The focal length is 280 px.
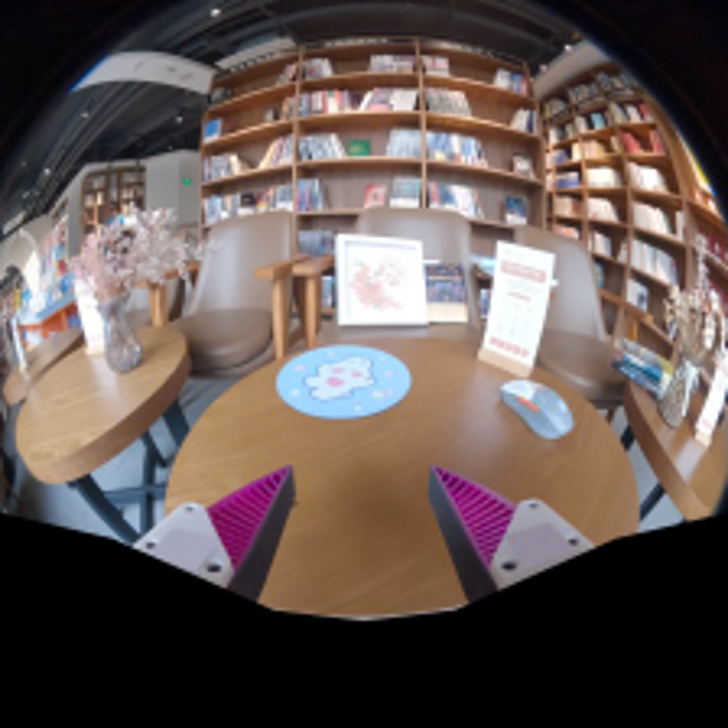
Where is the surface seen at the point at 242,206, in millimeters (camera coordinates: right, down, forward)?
(-936, -1199, 1796)

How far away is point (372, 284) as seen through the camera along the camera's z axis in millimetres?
873

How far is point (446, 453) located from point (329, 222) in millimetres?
2102

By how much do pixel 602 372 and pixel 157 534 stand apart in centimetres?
99.5

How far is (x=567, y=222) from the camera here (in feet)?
8.267

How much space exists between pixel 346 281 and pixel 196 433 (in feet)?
2.174

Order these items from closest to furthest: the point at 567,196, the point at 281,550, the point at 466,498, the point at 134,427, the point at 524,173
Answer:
the point at 466,498 → the point at 281,550 → the point at 134,427 → the point at 524,173 → the point at 567,196

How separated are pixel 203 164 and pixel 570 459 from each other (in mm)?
2568

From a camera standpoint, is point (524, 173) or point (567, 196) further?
point (567, 196)

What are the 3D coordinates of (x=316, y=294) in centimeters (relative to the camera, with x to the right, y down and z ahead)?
(-14.9, -21.6, 87.0)

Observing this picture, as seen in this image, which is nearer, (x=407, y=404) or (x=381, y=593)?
(x=381, y=593)

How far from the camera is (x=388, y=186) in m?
1.820

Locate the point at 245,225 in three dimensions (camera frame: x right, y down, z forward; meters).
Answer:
(-0.507, -0.584, 1.038)

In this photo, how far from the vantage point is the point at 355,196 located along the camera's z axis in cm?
188.2

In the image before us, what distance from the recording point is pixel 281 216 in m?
1.020

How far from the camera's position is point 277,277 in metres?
0.752

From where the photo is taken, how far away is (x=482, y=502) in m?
0.106

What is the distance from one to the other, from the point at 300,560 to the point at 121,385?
45.6 cm

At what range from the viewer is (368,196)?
1.834 metres

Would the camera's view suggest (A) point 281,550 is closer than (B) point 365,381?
Yes

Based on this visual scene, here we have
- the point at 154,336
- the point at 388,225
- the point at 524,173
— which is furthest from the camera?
the point at 524,173

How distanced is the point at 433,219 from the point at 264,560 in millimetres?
1129

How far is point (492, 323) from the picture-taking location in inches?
18.35
